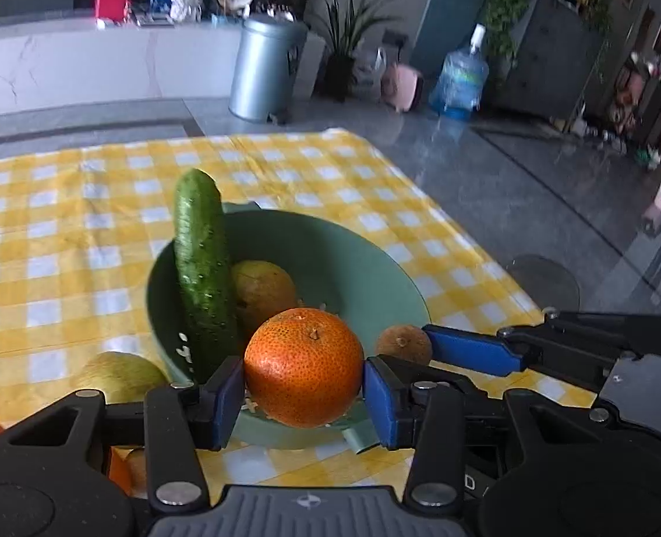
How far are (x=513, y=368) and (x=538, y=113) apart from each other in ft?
10.71

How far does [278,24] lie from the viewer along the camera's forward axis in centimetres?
140.3

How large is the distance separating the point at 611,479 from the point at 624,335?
0.407 ft

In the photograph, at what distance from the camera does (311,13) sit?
186.7 centimetres

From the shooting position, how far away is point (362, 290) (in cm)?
36.4

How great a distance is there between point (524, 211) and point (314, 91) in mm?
1115

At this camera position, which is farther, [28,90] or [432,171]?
[432,171]

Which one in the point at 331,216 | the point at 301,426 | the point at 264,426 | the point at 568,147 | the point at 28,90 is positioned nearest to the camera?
the point at 301,426

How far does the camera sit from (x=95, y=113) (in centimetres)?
136.5

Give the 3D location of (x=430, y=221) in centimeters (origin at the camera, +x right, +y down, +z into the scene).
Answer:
(13.3, -6.2, 56.9)

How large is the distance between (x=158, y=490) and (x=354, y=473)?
0.25m

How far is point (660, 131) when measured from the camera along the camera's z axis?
3.76 meters

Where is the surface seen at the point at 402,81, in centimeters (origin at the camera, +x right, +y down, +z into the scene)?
(38.0, -95.7, 207.6)

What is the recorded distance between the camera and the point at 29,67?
116.7 centimetres

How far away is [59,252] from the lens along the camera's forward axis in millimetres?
352

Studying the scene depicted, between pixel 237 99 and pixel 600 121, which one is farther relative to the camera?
pixel 600 121

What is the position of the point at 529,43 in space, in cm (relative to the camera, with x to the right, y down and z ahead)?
(128.1, -141.4, 228.2)

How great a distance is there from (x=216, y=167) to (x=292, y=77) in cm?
119.7

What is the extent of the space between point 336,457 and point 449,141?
78.56 inches

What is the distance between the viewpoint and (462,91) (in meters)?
2.26

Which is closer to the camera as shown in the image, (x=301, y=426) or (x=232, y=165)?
(x=301, y=426)

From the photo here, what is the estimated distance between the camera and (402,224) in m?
0.54

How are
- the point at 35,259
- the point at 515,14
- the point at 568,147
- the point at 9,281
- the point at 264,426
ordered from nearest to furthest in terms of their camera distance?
the point at 264,426 < the point at 9,281 < the point at 35,259 < the point at 515,14 < the point at 568,147
